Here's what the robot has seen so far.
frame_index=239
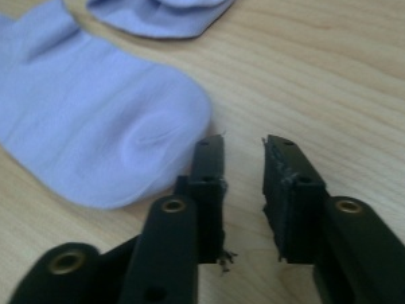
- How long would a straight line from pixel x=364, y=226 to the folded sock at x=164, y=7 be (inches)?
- That's roughly 6.3 inches.
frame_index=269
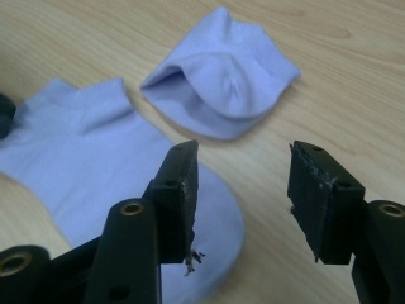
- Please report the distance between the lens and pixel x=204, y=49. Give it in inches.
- It's 7.5 inches away.
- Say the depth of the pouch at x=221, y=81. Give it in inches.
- 6.7 inches.
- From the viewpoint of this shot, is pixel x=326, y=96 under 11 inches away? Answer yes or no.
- yes
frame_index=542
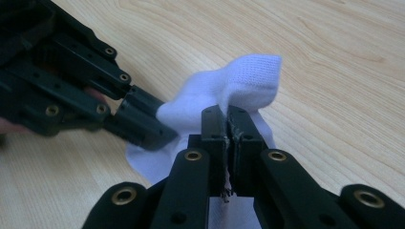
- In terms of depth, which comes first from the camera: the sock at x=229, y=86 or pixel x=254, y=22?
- That's the sock at x=229, y=86.
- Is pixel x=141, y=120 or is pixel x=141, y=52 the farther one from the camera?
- The more distant is pixel x=141, y=52.
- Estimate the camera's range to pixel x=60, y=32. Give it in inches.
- About 4.9 inches from the camera.
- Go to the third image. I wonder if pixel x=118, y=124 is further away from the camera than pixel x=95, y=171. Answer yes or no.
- no
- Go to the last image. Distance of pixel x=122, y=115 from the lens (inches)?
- The camera is 4.7 inches from pixel x=122, y=115.
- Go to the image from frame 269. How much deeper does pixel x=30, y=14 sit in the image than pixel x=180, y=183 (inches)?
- 7.0 inches, approximately.
